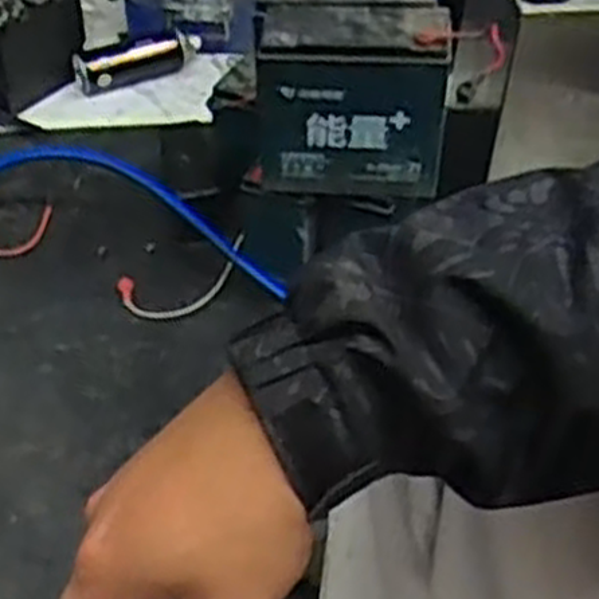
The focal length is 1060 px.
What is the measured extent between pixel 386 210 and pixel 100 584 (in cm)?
77.7

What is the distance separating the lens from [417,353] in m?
0.362

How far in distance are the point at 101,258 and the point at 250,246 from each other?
0.200 meters

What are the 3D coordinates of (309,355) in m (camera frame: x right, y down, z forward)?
(0.003, 0.019, 0.368)

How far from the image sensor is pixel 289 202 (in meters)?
1.125

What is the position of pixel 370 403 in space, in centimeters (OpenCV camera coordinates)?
(2.4, 3.6, 36.2)

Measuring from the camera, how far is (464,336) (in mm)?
365

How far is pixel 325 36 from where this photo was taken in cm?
100.4

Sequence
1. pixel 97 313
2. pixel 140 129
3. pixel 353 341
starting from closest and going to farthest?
pixel 353 341 < pixel 97 313 < pixel 140 129

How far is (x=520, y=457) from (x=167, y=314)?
0.878 meters

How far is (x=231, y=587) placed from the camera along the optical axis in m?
0.373

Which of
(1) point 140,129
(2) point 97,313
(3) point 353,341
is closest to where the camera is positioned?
(3) point 353,341

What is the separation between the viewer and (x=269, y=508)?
36.7cm

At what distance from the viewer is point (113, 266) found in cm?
126.6

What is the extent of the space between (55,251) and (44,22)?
14.50 inches

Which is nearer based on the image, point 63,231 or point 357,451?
point 357,451

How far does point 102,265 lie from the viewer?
4.162 ft

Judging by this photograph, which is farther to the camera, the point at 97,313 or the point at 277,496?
the point at 97,313

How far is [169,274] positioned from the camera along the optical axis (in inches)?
49.64

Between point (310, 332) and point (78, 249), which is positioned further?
point (78, 249)

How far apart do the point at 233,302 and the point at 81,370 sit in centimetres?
19.2

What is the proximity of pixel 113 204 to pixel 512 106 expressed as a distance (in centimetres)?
47.9

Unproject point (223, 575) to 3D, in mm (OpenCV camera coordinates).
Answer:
(-27, 98, 371)
